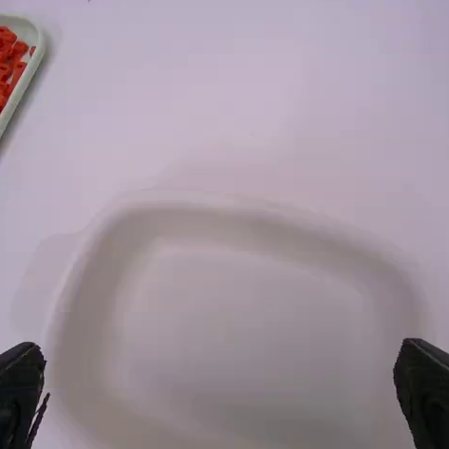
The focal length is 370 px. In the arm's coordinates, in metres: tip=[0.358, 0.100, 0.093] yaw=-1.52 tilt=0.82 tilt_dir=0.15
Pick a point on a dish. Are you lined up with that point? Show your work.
Dish: at (237, 317)
Going straight down, the gripper lands at: (246, 365)
Error right in the image ≈ -0.004 m
Error up in the image ≈ 0.027 m
Image right, in the arm's axes = (cos(yaw), sin(yaw)) = (cos(-1.52), sin(-1.52)) = (0.051, -0.999)
Image up, in the arm's axes = (-sin(yaw), cos(yaw)) = (0.999, 0.051)
Move = error right × image right + error up × image up = -0.004 × (0.051, -0.999) + 0.027 × (0.999, 0.051) = (0.027, 0.005) m
Target = tip + move = (0.358, 0.100) + (0.027, 0.005) = (0.385, 0.105) m
Distance to move = √(0.027² + 0.005²) = 0.027 m
Lined up (within 0.02 m)? 0.027 ≥ 0.02, so no
